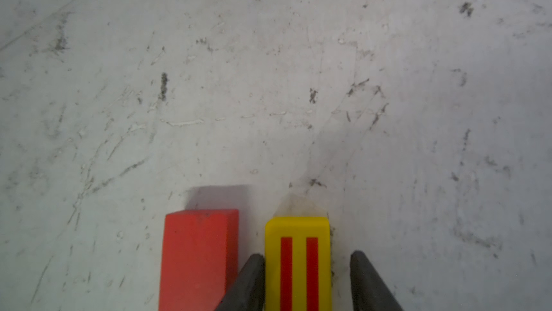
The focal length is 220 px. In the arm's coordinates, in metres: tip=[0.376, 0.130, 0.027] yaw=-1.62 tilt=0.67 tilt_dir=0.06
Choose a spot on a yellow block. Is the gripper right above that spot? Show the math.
Yellow block: pixel (299, 291)
Spot straight below the gripper: (302, 263)
Gap right in the picture ≈ -0.001 m
Gap up in the picture ≈ -0.008 m
Picture right, in the arm's axes = (cos(yaw), sin(yaw)) = (cos(-1.62), sin(-1.62)) = (-0.049, -0.999)
Picture up, in the arm's axes = (-sin(yaw), cos(yaw)) = (0.999, -0.049)
Move = gap right × picture right + gap up × picture up = -0.001 × (-0.049, -0.999) + (-0.008) × (0.999, -0.049) = (-0.008, 0.001) m
Target = tip + move = (0.376, 0.130) + (-0.008, 0.001) = (0.368, 0.131) m
Length of the move = √((-0.008)² + 0.001²) = 0.008 m
Lined up (within 0.02 m)? 0.008 < 0.02, so yes
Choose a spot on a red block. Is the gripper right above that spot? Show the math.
Red block: pixel (200, 236)
Spot straight below the gripper: (302, 263)
Gap right in the picture ≈ -0.045 m
Gap up in the picture ≈ 0.011 m
Picture right, in the arm's axes = (cos(yaw), sin(yaw)) = (cos(-1.62), sin(-1.62)) = (-0.049, -0.999)
Picture up, in the arm's axes = (-sin(yaw), cos(yaw)) = (0.999, -0.049)
Move = gap right × picture right + gap up × picture up = -0.045 × (-0.049, -0.999) + 0.011 × (0.999, -0.049) = (0.013, 0.044) m
Target = tip + move = (0.376, 0.130) + (0.013, 0.044) = (0.389, 0.174) m
Length of the move = √(0.013² + 0.044²) = 0.046 m
Lined up (within 0.02 m)? 0.046 ≥ 0.02, so no
